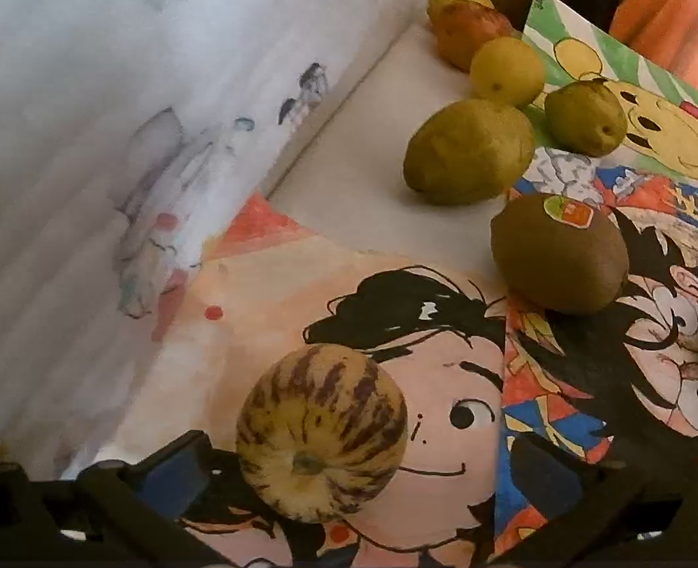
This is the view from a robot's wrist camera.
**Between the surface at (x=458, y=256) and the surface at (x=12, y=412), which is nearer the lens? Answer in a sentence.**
The nearer one is the surface at (x=12, y=412).

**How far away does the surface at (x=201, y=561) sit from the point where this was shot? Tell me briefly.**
0.060m.

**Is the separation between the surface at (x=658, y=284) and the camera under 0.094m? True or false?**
false

